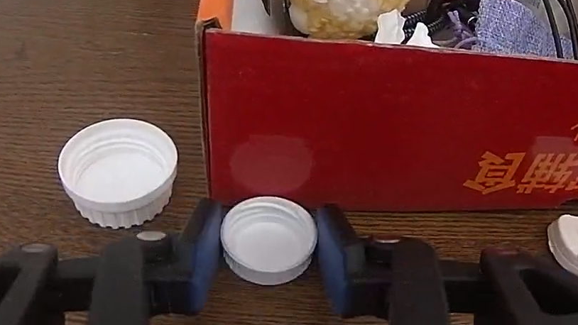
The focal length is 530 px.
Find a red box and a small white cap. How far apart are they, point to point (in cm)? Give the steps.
Red box: pixel (367, 126), depth ≈ 15.8 cm
Small white cap: pixel (268, 235), depth ≈ 13.9 cm
Gap across the image ≈ 4.1 cm
Depth gap = 15.8 - 13.9 = 1.9 cm
Straight-line distance = √(gap across the image² + depth gap²) = √(4.1² + 1.9²) = 4.5 cm
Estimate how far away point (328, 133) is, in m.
0.160
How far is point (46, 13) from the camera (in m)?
0.288
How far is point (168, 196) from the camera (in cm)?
17.7
